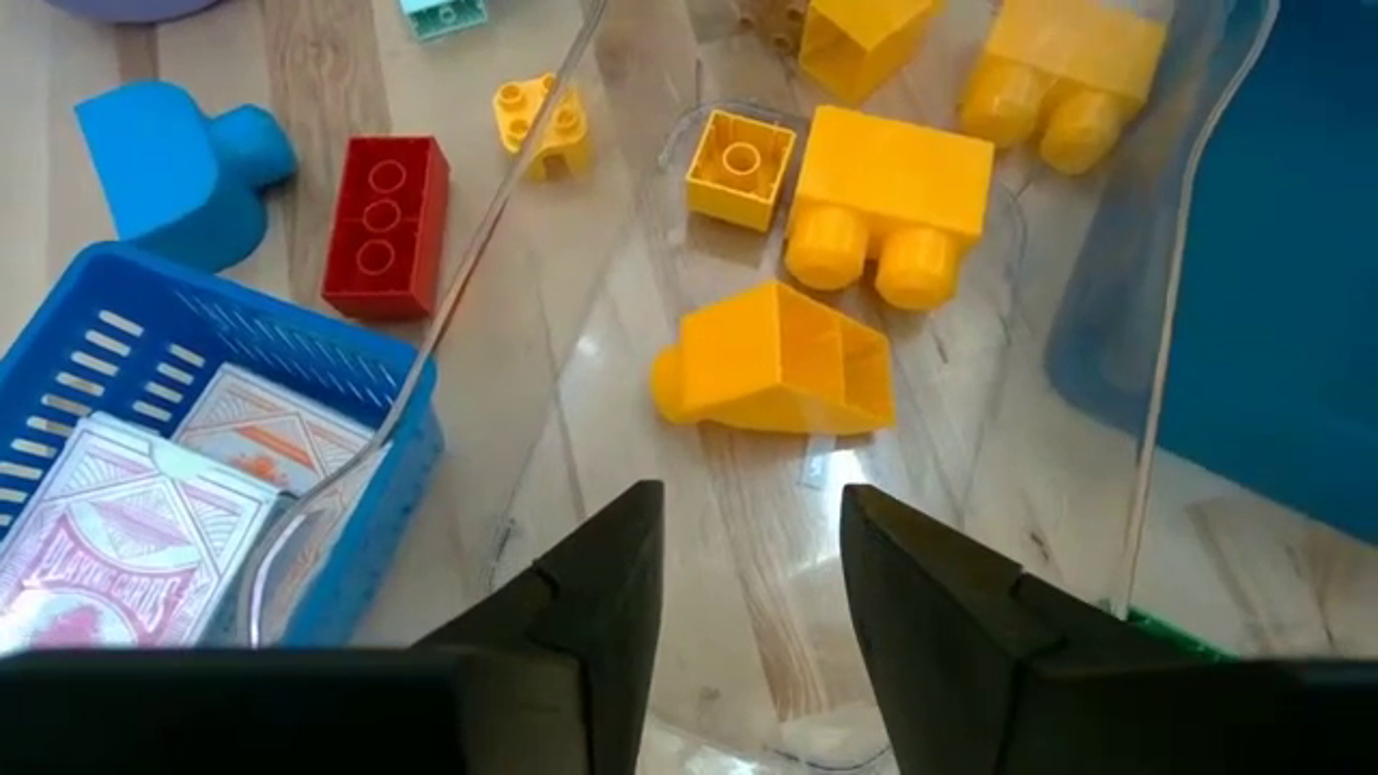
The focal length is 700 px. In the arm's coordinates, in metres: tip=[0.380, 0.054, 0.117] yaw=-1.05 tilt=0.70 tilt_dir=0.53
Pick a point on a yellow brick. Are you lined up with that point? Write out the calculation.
Yellow brick: at (735, 179)
Where the gripper would land if lowered vertically: (724, 581)
Offset right in the image ≈ 0.005 m
Offset up in the image ≈ 0.137 m
Image right, in the arm's axes = (cos(yaw), sin(yaw)) = (cos(-1.05), sin(-1.05)) = (0.498, -0.867)
Image up, in the arm's axes = (-sin(yaw), cos(yaw)) = (0.867, 0.498)
Move = offset right × image right + offset up × image up = 0.005 × (0.498, -0.867) + 0.137 × (0.867, 0.498) = (0.121, 0.064) m
Goal = tip + move = (0.380, 0.054) + (0.121, 0.064) = (0.501, 0.118) m
Length of the move = √(0.121² + 0.064²) = 0.137 m
Lined up (within 0.02 m)? 0.137 ≥ 0.02, so no
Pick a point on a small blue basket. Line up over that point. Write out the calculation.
Small blue basket: at (141, 323)
Where the gripper would land if lowered vertically: (724, 581)
Offset right in the image ≈ -0.183 m
Offset up in the image ≈ 0.074 m
Image right, in the arm's axes = (cos(yaw), sin(yaw)) = (cos(-1.05), sin(-1.05)) = (0.498, -0.867)
Image up, in the arm's axes = (-sin(yaw), cos(yaw)) = (0.867, 0.498)
Move = offset right × image right + offset up × image up = -0.183 × (0.498, -0.867) + 0.074 × (0.867, 0.498) = (-0.027, 0.196) m
Goal = tip + move = (0.380, 0.054) + (-0.027, 0.196) = (0.353, 0.250) m
Length of the move = √((-0.027)² + 0.196²) = 0.198 m
Lined up to begin with (within 0.02 m)? 0.198 ≥ 0.02, so no
